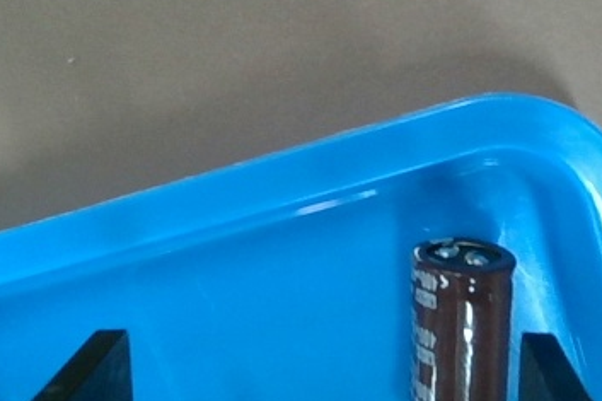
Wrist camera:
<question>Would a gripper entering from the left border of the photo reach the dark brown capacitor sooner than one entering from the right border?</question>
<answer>no</answer>
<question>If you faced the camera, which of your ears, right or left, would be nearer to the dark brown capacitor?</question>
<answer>left</answer>
